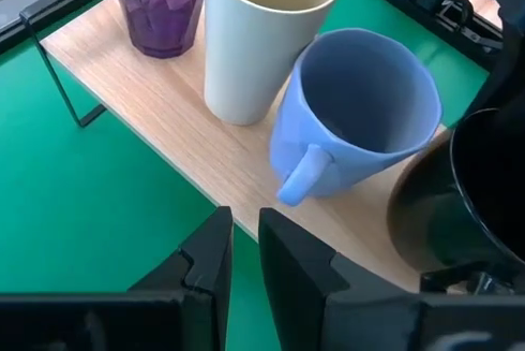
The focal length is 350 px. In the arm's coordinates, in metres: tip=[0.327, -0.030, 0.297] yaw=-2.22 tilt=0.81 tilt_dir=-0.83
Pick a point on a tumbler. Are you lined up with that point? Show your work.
Tumbler: at (159, 8)
Going straight down, the gripper lands at: (174, 295)
Offset right in the image ≈ -0.037 m
Offset up in the image ≈ 0.189 m
Image right, in the arm's axes = (cos(yaw), sin(yaw)) = (cos(-2.22), sin(-2.22)) = (-0.605, -0.797)
Image up, in the arm's axes = (-sin(yaw), cos(yaw)) = (0.797, -0.605)
Move = offset right × image right + offset up × image up = -0.037 × (-0.605, -0.797) + 0.189 × (0.797, -0.605) = (0.173, -0.085) m
Target = tip + move = (0.327, -0.030) + (0.173, -0.085) = (0.500, -0.115) m
Distance to move = √(0.173² + (-0.085)²) = 0.193 m
Lined up (within 0.02 m)? 0.193 ≥ 0.02, so no
